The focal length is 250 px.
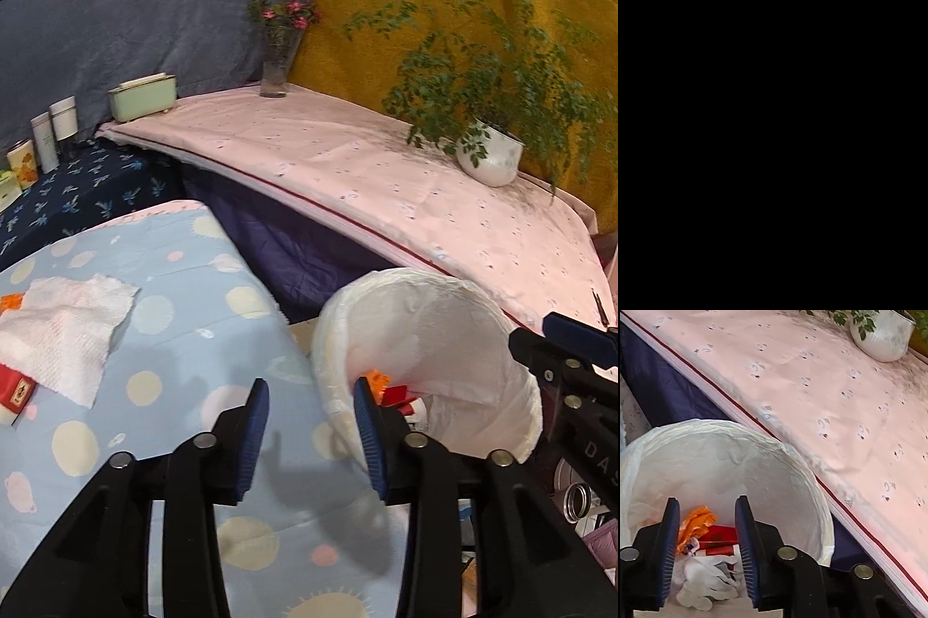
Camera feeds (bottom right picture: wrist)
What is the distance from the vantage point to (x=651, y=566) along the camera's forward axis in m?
0.071

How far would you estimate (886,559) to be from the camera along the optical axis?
0.279 m

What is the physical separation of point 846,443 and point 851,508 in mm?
91

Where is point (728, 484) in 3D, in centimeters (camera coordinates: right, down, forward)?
(-6.9, 3.2, 38.1)

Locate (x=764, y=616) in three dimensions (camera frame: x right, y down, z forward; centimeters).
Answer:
(0.0, 15.5, 22.7)

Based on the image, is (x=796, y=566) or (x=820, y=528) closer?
(x=796, y=566)

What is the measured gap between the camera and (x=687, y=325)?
35.7cm

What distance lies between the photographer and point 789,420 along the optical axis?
319 mm

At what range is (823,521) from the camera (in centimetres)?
28.2

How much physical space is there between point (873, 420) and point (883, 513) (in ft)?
0.551

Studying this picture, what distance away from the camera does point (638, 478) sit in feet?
0.806

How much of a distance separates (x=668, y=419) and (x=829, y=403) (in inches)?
21.76

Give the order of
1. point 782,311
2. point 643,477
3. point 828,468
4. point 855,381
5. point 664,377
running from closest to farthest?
1. point 643,477
2. point 828,468
3. point 855,381
4. point 782,311
5. point 664,377

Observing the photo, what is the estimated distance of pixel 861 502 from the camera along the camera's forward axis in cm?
29.0

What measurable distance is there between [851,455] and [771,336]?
0.898 ft

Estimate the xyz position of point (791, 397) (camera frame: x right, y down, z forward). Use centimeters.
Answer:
(2.6, -9.0, 34.7)

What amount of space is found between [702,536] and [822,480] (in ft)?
0.695

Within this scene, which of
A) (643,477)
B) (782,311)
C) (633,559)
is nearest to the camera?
(633,559)

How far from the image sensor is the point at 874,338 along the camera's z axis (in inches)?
19.72

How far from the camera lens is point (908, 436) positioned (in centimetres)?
41.6

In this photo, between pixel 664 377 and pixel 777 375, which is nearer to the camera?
pixel 777 375

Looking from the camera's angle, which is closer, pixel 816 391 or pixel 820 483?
pixel 820 483

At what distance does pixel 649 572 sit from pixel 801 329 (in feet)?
1.821
